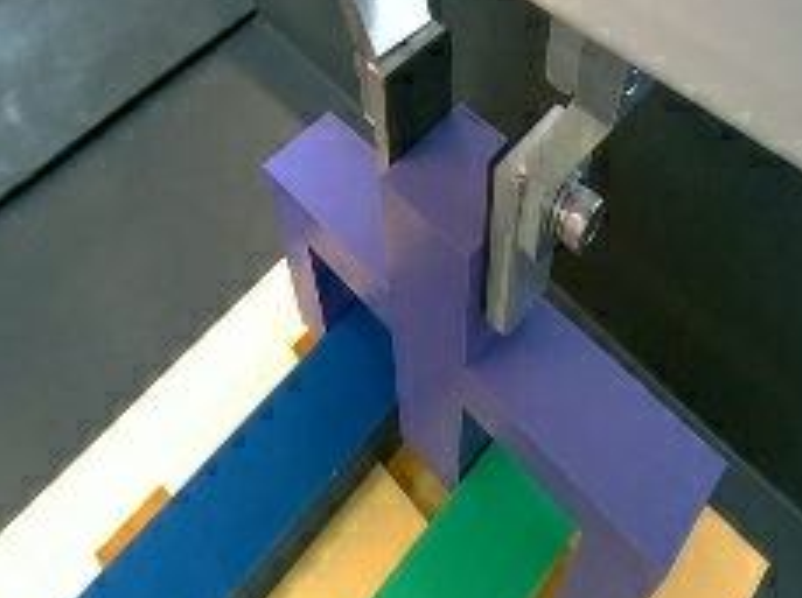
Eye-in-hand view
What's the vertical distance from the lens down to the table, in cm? 26.4 centimetres.
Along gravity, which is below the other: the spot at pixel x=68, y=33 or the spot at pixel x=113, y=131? The spot at pixel x=113, y=131.
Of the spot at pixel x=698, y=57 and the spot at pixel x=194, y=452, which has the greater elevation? The spot at pixel x=698, y=57.
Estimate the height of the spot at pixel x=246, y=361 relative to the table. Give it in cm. 5.3 centimetres.
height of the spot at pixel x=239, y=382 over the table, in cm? 5.3 centimetres.
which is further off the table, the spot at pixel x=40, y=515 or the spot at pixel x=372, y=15 The spot at pixel x=372, y=15.
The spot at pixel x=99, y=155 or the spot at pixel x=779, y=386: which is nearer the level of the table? The spot at pixel x=99, y=155.
